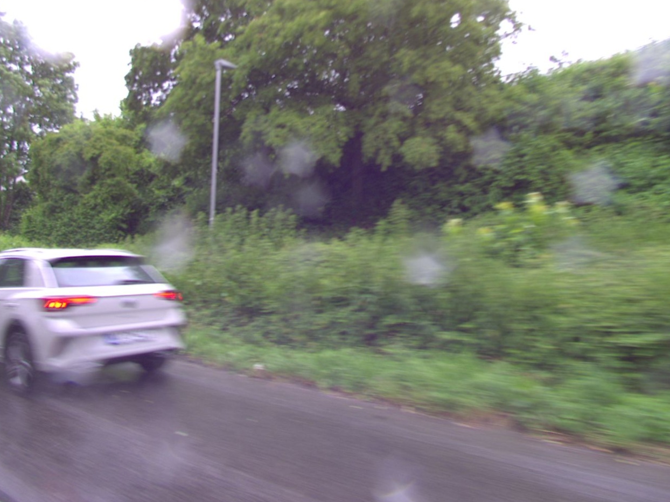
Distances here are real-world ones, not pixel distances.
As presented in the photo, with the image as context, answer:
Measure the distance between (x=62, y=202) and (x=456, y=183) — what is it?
19.6 m

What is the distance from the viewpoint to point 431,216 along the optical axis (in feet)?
48.8

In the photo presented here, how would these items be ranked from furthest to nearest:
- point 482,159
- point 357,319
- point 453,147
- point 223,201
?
point 223,201 > point 453,147 > point 482,159 > point 357,319

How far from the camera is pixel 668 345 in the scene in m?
4.92

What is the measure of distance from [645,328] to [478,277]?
5.70ft

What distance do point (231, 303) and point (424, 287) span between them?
2.55 m

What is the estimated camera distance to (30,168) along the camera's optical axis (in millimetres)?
32400

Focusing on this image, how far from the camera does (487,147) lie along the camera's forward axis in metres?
14.3

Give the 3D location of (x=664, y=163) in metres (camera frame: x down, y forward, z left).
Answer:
(-1.88, 12.24, -7.22)

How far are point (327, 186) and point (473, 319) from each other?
15.3 metres

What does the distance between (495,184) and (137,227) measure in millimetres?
17918

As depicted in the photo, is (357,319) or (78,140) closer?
(357,319)

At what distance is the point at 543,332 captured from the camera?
562cm

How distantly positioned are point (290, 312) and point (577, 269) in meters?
3.71

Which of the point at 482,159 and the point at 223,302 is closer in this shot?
the point at 223,302

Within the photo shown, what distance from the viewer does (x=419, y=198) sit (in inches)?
597

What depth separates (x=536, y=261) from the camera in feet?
22.8

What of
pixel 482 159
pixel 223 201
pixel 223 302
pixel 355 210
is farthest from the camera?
pixel 223 201

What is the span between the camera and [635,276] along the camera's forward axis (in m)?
6.04

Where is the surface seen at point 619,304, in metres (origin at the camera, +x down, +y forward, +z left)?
(0.52, 5.53, -2.81)

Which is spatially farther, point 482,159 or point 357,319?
point 482,159

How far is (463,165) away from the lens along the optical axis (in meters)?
14.7

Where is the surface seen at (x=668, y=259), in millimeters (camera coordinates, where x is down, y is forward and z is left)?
(94, 6607, -3933)
